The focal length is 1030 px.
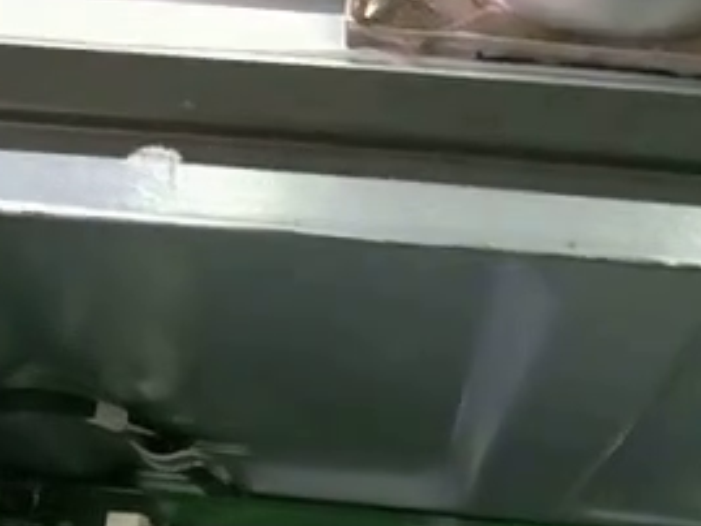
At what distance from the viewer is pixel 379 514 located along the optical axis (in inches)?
9.43

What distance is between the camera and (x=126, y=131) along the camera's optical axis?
10.8 centimetres

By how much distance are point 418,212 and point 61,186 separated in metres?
0.036

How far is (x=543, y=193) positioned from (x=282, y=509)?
0.155m

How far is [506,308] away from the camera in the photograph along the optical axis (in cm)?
14.4

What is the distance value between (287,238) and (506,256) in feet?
0.071

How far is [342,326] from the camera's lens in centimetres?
15.7

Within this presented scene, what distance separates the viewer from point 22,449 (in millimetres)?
227

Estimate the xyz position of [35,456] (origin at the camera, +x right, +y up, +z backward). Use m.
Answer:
(-0.073, -0.045, -0.232)

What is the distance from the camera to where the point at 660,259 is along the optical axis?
0.101 metres

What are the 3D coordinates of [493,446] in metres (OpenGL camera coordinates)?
(0.028, -0.036, -0.197)

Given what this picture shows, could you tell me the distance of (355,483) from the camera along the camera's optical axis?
0.768 feet

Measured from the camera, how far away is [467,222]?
103mm

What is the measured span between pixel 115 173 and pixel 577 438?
0.112 m

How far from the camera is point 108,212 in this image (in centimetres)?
10.4

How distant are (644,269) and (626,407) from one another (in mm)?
74

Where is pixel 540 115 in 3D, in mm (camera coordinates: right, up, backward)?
(19, 14, -106)

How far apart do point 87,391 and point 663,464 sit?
4.43 inches
